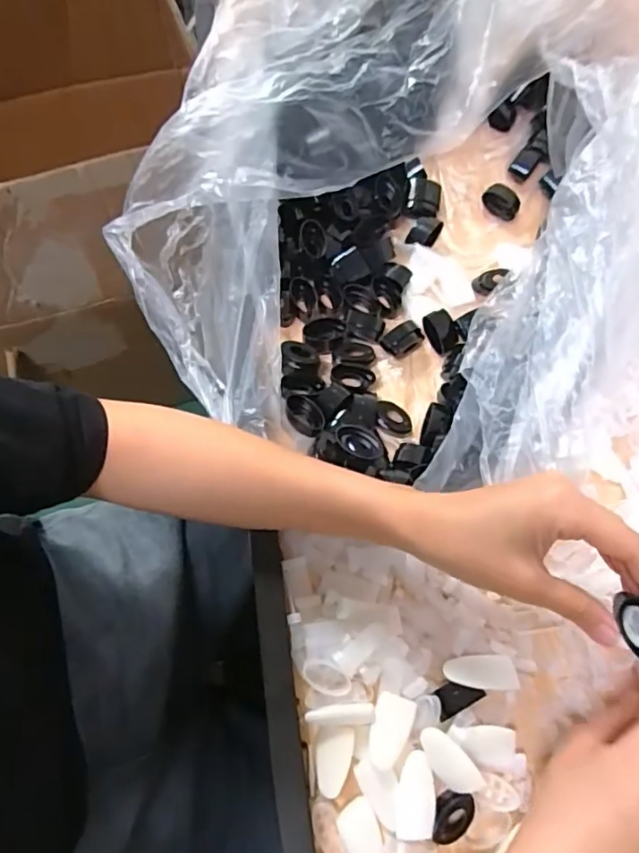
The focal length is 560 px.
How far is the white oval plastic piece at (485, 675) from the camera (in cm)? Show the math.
Edges: (442, 672), (516, 672)
True span ≈ 4.8 cm
Span in the image = 516 − 442 = 74 px
Depth = focal length × true span ÷ span in the image = 560 × 4.8 ÷ 74 = 36.3 cm
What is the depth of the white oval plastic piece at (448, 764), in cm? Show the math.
Edges: (421, 732), (475, 792)
True span ≈ 5.0 cm
Span in the image = √((475 − 421)² + (792 − 732)²) = 81 px
Depth = focal length × true span ÷ span in the image = 560 × 5.0 ÷ 81 = 34.6 cm
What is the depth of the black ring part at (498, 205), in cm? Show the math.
Edges: (484, 191), (516, 215)
True span ≈ 3.5 cm
Span in the image = √((516 − 484)² + (215 − 191)²) = 40 px
Depth = focal length × true span ÷ span in the image = 560 × 3.5 ÷ 40 = 49.0 cm
